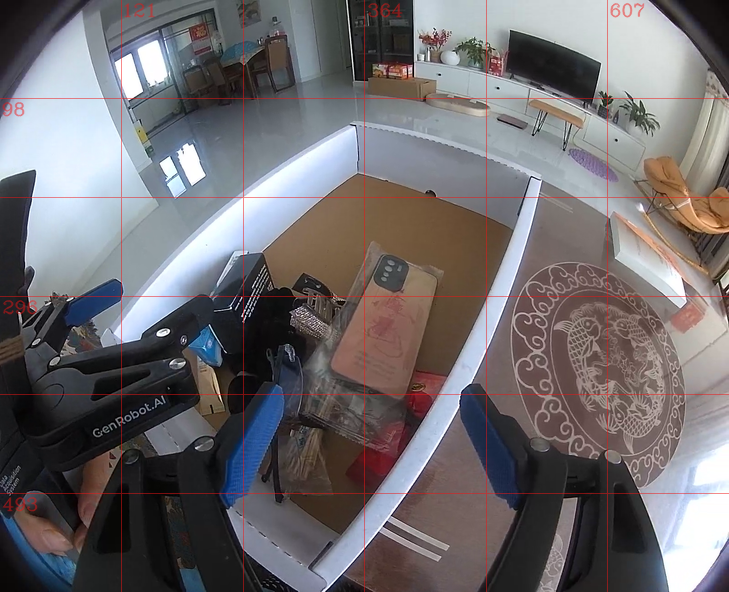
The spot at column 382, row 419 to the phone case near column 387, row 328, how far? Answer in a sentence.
The spot at column 382, row 419 and the phone case near column 387, row 328 are 8.4 cm apart.
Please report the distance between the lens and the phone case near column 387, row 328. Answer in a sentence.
Seen from the camera, the phone case near column 387, row 328 lies at a depth of 26.3 cm.
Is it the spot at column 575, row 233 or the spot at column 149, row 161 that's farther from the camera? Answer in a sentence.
As for the spot at column 575, row 233 and the spot at column 149, row 161, the farther away is the spot at column 149, row 161.
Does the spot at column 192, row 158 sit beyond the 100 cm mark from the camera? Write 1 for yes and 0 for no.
1
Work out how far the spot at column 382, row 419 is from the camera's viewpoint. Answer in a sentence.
From the look of it, the spot at column 382, row 419 is 23.9 cm from the camera.
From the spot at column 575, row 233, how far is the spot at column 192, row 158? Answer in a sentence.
distance from the spot at column 575, row 233 to the spot at column 192, row 158 is roughly 300.2 cm
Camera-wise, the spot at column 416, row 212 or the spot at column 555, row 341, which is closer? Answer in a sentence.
Comparing the spot at column 416, row 212 with the spot at column 555, row 341, the nearer to the camera is the spot at column 555, row 341.
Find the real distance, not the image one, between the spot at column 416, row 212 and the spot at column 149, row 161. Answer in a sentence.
Measured point to point, the spot at column 416, row 212 and the spot at column 149, row 161 are 366.7 cm apart.
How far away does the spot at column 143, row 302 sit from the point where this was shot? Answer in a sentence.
Measured from the camera, the spot at column 143, row 302 is 23.2 cm away.
